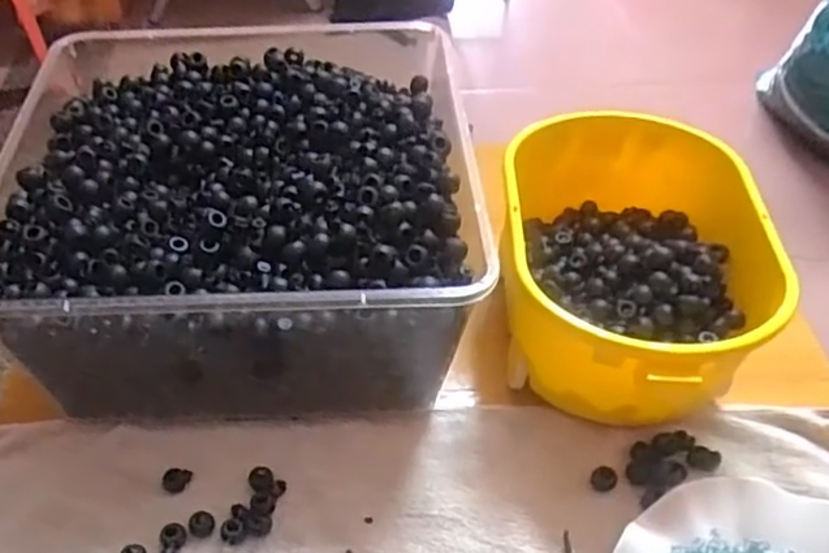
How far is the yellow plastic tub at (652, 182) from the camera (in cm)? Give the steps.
Edges: (646, 114), (646, 426)
True size ≈ 21.5 cm
Apparent size = 426 - 114 = 312 px
Focal length ≈ 750 px
Distance = focal length × true size / apparent size = 750 × 21.5 / 312 = 51.7 cm
